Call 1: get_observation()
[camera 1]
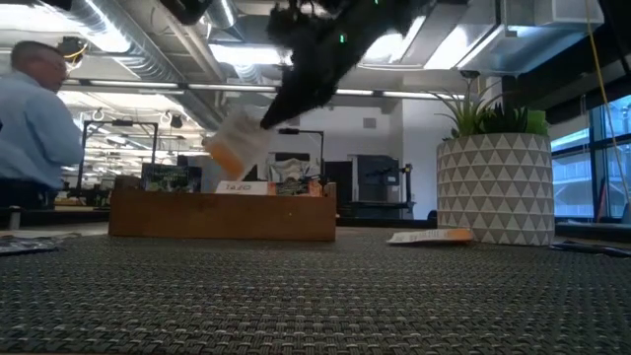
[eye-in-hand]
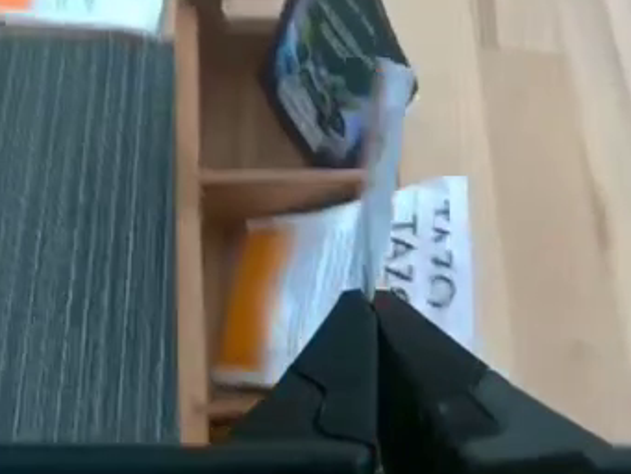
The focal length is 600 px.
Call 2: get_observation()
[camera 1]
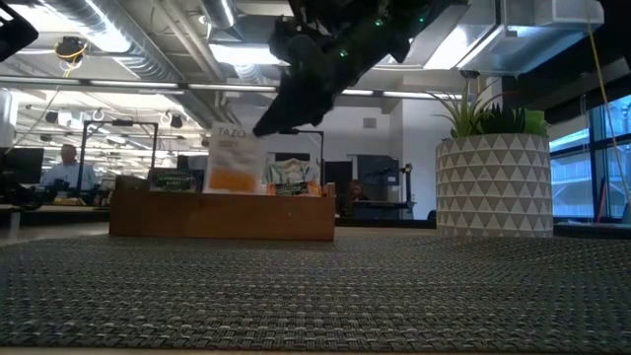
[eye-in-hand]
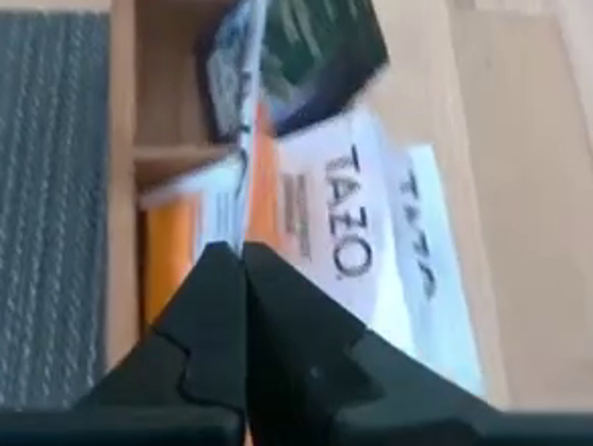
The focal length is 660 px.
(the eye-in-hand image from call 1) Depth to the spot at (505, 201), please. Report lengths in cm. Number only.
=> 27.5
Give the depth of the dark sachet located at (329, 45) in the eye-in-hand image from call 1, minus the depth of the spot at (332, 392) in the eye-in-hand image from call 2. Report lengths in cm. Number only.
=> 15.2
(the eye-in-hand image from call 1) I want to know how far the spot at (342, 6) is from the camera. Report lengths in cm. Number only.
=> 20.6
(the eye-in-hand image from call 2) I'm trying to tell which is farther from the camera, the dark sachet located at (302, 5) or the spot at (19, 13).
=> spot at (19, 13)
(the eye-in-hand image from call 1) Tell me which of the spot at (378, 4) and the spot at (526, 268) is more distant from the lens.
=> spot at (526, 268)
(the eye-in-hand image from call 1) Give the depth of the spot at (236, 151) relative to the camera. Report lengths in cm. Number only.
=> 26.1
